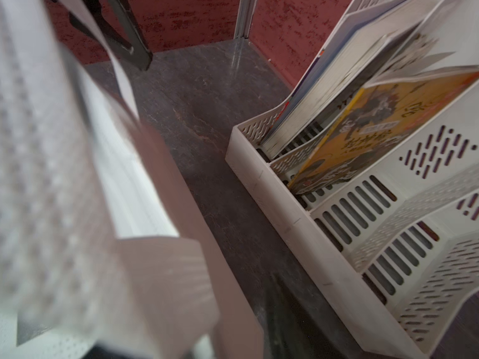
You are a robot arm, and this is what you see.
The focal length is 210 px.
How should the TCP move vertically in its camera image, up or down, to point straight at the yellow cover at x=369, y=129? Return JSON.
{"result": "up"}
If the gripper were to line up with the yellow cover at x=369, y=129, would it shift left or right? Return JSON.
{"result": "right"}
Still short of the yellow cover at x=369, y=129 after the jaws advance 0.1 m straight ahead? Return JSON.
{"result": true}
